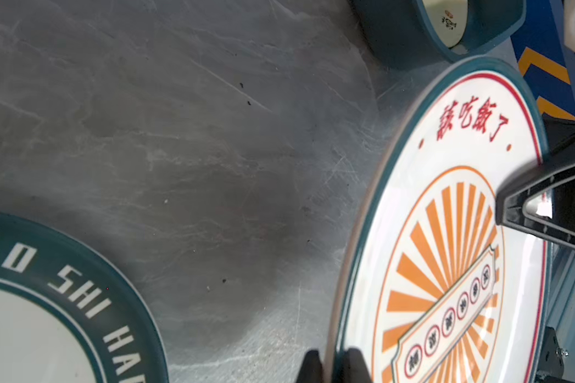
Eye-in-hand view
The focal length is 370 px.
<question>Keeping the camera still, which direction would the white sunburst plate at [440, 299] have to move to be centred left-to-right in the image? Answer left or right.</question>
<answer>left</answer>
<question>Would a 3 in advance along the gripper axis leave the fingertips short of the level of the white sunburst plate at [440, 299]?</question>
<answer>no</answer>
